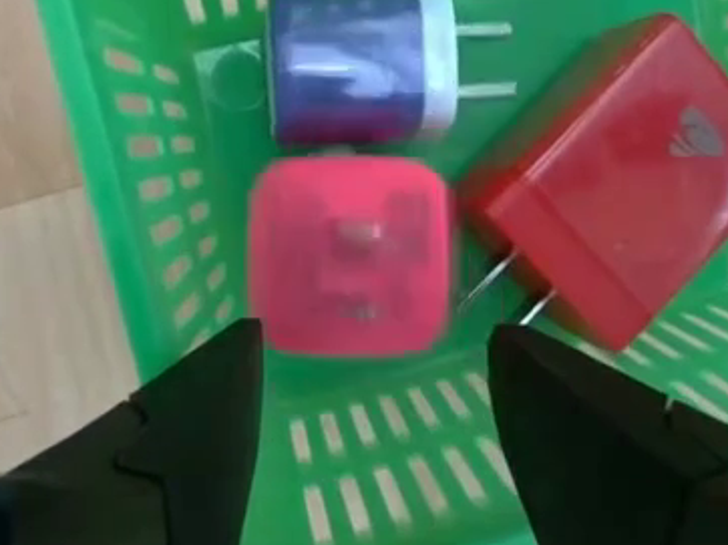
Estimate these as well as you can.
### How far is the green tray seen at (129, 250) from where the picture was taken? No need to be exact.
4 in

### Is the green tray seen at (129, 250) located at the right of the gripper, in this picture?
no

